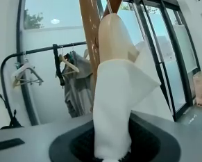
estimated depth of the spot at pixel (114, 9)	0.1 metres
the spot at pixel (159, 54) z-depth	1.5 metres
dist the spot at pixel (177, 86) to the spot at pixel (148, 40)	1.1 metres
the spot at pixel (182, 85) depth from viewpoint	1.8 metres
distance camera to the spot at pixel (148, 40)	1.4 metres
